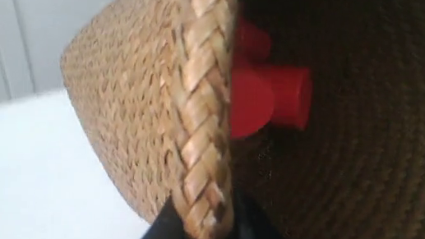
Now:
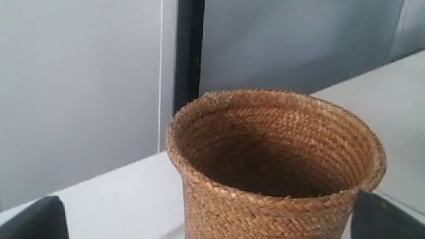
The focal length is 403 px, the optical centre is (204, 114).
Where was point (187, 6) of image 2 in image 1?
out of view
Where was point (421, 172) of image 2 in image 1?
out of view
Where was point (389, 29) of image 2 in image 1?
out of view
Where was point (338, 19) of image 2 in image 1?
out of view
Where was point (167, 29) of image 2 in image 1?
out of view
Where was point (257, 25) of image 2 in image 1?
out of view
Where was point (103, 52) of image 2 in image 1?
out of view
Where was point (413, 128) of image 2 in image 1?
out of view
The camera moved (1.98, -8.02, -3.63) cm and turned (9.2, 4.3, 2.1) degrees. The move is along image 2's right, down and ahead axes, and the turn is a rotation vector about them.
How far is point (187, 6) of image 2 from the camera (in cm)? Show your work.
In image 1: out of view, so can't triangulate
Depth ≈ 83.0 cm
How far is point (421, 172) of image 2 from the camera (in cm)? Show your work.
In image 1: out of view, so can't triangulate
Depth ≈ 64.9 cm
